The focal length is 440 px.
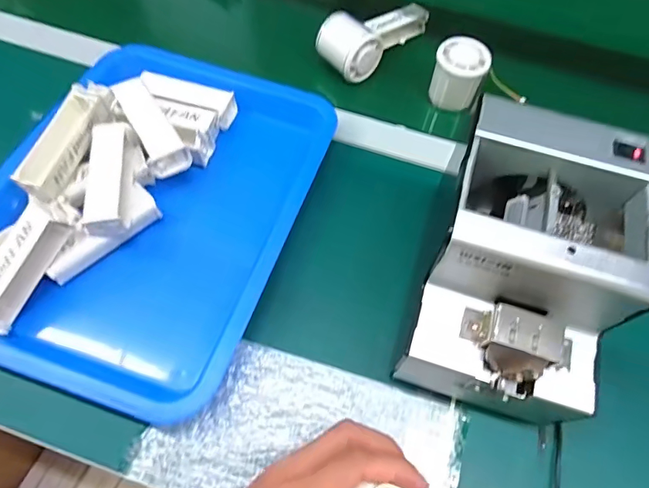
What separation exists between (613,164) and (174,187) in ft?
1.23

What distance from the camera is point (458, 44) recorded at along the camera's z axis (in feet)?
1.58

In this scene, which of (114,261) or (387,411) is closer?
(387,411)

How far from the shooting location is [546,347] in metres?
0.27

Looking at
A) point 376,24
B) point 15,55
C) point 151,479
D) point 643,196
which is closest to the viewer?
point 643,196

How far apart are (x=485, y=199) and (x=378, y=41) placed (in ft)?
0.80

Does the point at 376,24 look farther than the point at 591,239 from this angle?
Yes

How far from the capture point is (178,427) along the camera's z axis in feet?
1.11

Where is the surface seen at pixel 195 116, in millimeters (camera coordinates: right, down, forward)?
(-129, -127, 449)

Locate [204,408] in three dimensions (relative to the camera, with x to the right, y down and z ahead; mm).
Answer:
(-91, 125, 344)

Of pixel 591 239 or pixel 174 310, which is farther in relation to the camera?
pixel 174 310

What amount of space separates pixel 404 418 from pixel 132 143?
1.097ft

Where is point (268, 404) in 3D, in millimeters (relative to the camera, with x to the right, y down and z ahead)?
(-42, 124, 347)

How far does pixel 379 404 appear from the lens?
1.146 feet

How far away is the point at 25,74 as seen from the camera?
32.17 inches

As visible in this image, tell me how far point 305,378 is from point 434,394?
0.10 meters

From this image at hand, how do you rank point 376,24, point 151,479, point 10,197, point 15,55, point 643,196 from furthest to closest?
point 15,55 → point 376,24 → point 10,197 → point 151,479 → point 643,196

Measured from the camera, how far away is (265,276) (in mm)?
361

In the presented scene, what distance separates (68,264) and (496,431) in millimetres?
369

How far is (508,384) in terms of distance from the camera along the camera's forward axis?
29.2cm

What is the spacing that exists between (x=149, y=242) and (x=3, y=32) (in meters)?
0.62

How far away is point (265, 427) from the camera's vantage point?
0.34 metres

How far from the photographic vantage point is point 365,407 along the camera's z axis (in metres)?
0.35
